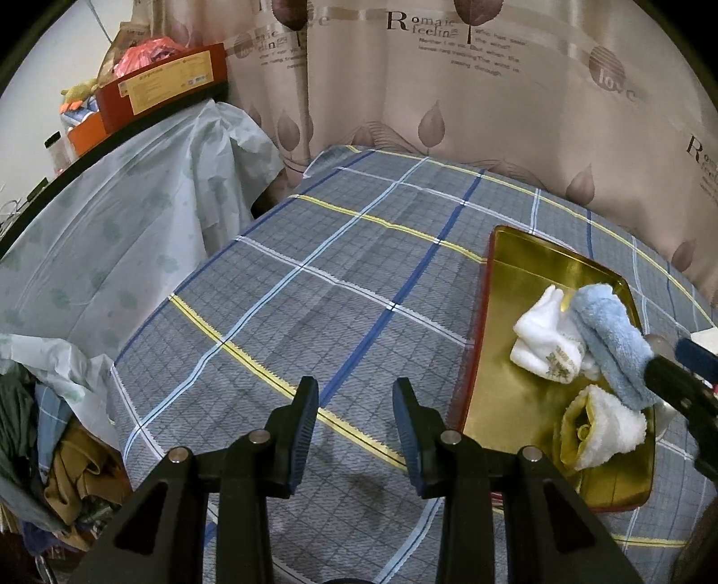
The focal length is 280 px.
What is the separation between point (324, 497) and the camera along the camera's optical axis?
0.147 metres

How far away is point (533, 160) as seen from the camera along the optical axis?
0.339 m

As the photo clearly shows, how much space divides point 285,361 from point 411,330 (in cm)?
10.5

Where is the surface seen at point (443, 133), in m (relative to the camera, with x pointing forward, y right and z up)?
(0.408, 0.162, 0.321)

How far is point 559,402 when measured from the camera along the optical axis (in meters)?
0.173

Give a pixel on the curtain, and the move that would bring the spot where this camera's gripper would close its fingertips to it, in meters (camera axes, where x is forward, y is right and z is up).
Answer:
(494,103), offset (0.177, 0.227, 0.368)

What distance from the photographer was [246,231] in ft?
1.069

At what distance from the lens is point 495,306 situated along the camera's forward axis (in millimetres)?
234

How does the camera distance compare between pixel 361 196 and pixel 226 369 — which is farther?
pixel 361 196

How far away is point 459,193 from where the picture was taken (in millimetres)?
360

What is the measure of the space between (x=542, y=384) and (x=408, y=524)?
0.500ft

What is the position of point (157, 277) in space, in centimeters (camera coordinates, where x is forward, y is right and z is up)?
(57.2, -50.2, 8.3)

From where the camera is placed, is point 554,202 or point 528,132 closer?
point 528,132

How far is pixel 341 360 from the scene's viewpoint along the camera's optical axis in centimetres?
21.0

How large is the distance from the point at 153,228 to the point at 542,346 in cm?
76.0

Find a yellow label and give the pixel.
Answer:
(170, 78)

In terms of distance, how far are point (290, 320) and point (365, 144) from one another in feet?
1.497

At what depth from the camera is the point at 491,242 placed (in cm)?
22.6
